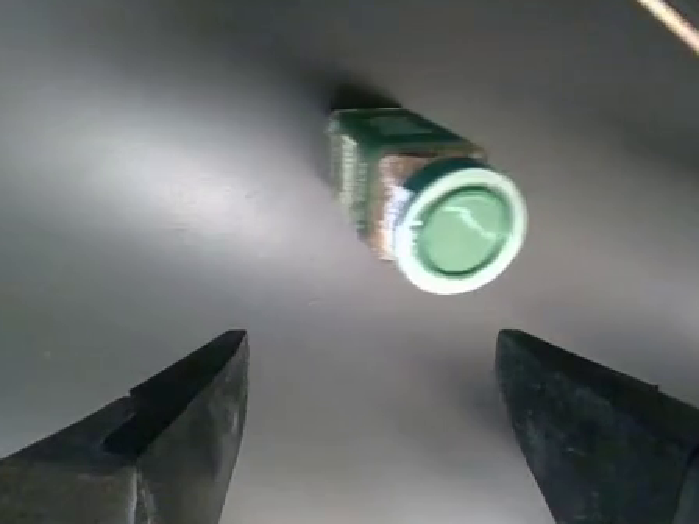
Prompt: What distance is point <106, 159> from the camera at?
Response: 0.223 m.

Prompt: camera distance: point <504, 47> less than point <5, 155>?
Response: Nope.

Prompt: Is point <16, 144> out past 0.12 m from the camera?
Response: Yep.

Prompt: Tell me how far it is between point <5, 155> and point <486, 212>.
Response: 0.200 m.

Prompt: Where along the depth axis is point <486, 212>, counting from the camera?
Response: 0.158 m.

Prompt: Taking depth into account, what's the distance between point <281, 420> and point <646, 289>?
Response: 0.262 m.

Prompt: How far back from the lens is point <281, 420>?
Response: 0.316 m.

Prompt: Looking at this photo, what's the depth of point <646, 289>?
Response: 0.352 m.

